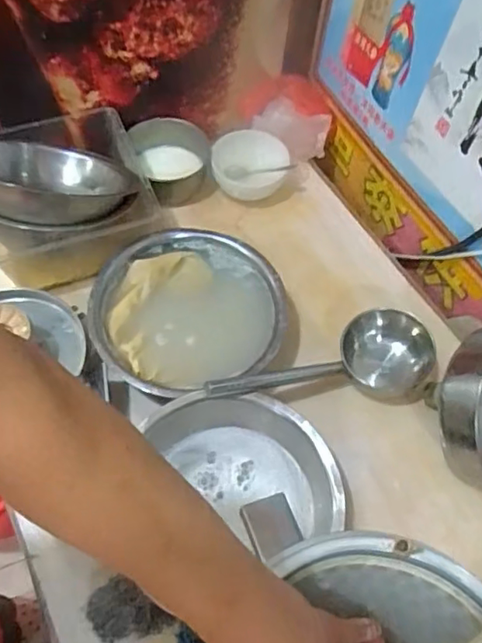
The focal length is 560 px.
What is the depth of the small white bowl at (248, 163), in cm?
116.6
